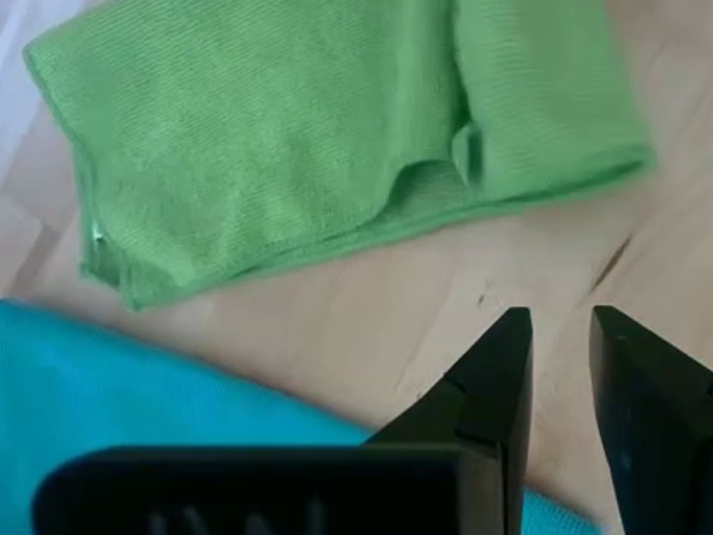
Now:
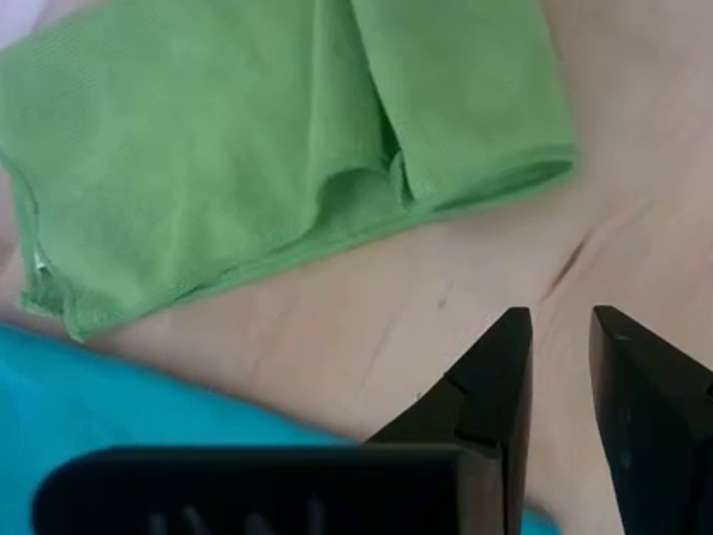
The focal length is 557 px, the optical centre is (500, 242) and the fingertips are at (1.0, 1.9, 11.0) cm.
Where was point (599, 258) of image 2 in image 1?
[645, 254]
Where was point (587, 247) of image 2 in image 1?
[633, 243]
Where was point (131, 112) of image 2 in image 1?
[192, 89]
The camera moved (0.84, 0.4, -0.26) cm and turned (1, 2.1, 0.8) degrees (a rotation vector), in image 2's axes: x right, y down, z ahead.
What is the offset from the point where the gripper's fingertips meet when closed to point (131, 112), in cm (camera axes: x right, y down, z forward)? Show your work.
In image 1: (192, 89)
Lens distortion: too large to triangulate
Depth by eye ≈ 25.6 cm
Right of the camera ≈ -17.2 cm
Down from the camera ≈ -6.1 cm
Offset = (right, down, depth) − fingertips = (-17.2, -6.1, 25.6) − (1.0, 1.9, 11.0) = (-18.2, -8.0, 14.6) cm
Between the fingers? no
